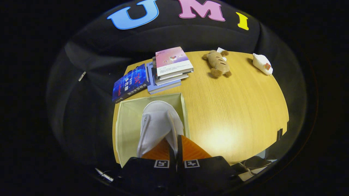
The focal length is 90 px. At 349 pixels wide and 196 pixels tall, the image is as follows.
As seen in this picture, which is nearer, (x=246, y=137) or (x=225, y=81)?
(x=246, y=137)

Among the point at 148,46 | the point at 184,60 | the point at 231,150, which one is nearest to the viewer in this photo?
the point at 231,150

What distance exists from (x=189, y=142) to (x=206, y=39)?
2.363 feet

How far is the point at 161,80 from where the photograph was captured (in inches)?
15.02

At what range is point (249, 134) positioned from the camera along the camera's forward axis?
0.878 ft

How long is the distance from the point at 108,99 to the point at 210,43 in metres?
1.106

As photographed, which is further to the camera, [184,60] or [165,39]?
[165,39]

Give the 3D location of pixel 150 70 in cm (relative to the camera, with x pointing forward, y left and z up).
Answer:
(47.2, 15.4, 21.1)

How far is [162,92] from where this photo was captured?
0.431 meters

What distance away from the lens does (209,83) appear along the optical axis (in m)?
0.415

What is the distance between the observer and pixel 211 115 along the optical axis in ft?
1.152

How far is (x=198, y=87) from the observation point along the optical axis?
419mm

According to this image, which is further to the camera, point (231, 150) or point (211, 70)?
point (211, 70)

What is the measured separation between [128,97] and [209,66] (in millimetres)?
512

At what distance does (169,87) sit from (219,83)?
250 millimetres

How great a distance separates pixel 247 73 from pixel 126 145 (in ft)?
2.379

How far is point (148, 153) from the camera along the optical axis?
0.262 ft

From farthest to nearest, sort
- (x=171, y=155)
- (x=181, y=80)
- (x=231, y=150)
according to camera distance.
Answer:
(x=181, y=80) > (x=231, y=150) > (x=171, y=155)

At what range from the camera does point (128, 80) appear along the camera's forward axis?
0.451 meters

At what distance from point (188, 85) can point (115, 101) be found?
42.9 centimetres

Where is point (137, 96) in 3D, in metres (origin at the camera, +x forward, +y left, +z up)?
(0.443, 0.211, 0.031)

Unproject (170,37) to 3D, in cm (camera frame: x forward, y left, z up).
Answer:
(45.3, 4.2, 50.2)

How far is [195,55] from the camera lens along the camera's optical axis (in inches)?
20.71
